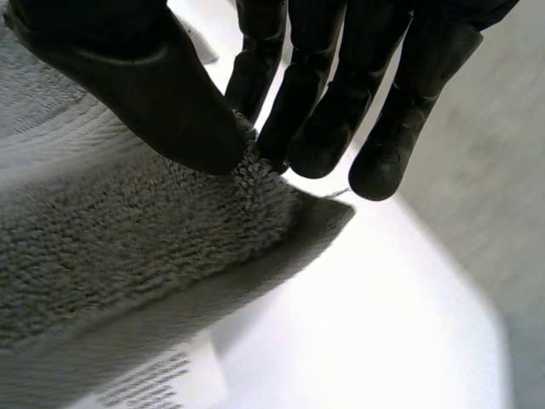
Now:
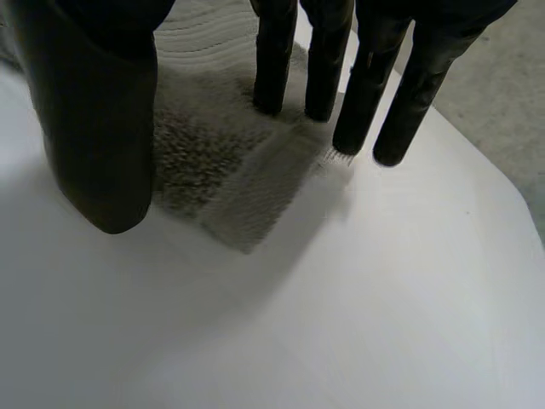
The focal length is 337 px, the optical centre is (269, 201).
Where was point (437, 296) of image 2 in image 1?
out of view
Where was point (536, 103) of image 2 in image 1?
[516, 244]
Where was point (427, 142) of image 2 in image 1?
[402, 280]
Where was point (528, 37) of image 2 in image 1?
[508, 188]
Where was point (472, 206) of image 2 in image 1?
[429, 351]
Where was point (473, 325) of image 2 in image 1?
out of view
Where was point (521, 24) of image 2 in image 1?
[502, 176]
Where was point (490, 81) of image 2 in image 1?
[476, 217]
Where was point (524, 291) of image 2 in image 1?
out of view
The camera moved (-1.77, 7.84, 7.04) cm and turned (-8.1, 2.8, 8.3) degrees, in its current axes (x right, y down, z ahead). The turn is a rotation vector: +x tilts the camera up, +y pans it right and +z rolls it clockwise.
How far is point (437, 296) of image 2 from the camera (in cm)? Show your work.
Match in image 1: out of view, so can't triangulate
Depth ≈ 16.9 cm
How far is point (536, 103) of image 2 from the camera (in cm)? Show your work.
Match in image 1: (516, 244)
Lens distortion: small
With the camera's turn undone = (516, 244) rotated by (8.1, -2.8, -8.3) degrees = (492, 162)
Parallax in y = 162 - 103 = 59 px
Pixels from centre = 162 - 201 = -39 px
Depth = (focal length · move down - pixels from centre · move ahead) / parallax = (337 · 7.84 - (-39) · 7.04) / 59 = (2642.08 - (-274.56)) / 59 = 2916.64 / 59 = 49.4 cm
